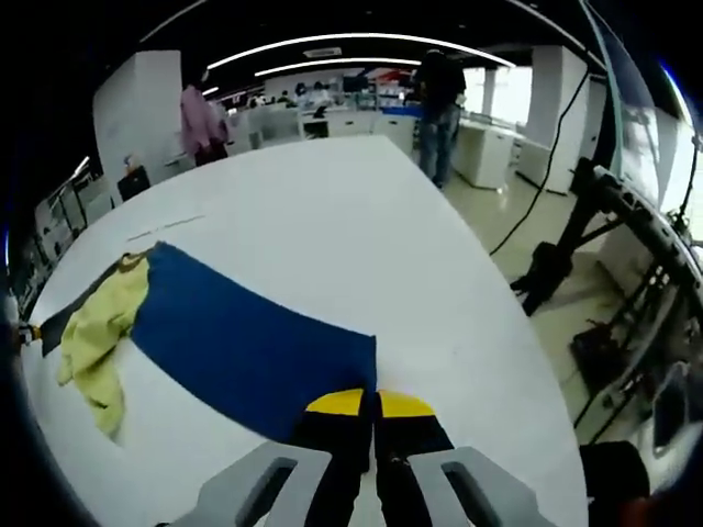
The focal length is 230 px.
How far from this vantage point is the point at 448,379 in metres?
0.151

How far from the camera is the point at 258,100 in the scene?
309.2 centimetres

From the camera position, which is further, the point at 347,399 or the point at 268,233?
the point at 268,233

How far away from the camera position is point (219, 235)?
30.5 cm

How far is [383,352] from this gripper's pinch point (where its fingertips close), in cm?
4.2

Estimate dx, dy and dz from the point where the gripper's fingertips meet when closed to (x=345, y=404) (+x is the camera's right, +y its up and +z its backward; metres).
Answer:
(-0.019, 0.003, 0.037)

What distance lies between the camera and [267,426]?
12.6 cm

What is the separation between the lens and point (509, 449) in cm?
10.6

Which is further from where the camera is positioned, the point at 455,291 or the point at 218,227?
the point at 218,227

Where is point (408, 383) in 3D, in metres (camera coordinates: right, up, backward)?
(0.031, -0.071, -0.151)

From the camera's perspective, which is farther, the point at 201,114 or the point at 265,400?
the point at 201,114

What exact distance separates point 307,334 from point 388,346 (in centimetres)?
6.5

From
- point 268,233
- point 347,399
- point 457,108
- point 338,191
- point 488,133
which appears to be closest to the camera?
point 347,399

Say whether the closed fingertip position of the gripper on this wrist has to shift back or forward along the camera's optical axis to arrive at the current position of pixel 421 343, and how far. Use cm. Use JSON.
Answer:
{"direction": "forward", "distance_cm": 4.7}

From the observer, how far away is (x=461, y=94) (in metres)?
1.444

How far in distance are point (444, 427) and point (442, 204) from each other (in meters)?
0.317

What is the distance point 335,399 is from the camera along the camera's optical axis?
9.6 cm

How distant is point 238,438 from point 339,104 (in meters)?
6.088

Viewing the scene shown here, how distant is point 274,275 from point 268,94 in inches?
250.53

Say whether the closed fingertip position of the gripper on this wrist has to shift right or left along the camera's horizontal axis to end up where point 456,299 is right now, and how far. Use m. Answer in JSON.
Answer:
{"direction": "right", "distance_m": 0.074}

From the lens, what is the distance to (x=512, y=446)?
0.107 m

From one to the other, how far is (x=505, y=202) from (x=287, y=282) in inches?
105.15

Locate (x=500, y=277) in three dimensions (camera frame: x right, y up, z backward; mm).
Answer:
(148, 6, -224)

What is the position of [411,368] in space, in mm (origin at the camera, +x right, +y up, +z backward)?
(34, -62, -160)

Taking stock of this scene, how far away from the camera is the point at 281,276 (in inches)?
9.22

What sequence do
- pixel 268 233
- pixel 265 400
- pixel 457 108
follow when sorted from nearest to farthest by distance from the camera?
pixel 265 400 < pixel 268 233 < pixel 457 108

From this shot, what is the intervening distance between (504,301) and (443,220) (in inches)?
6.04
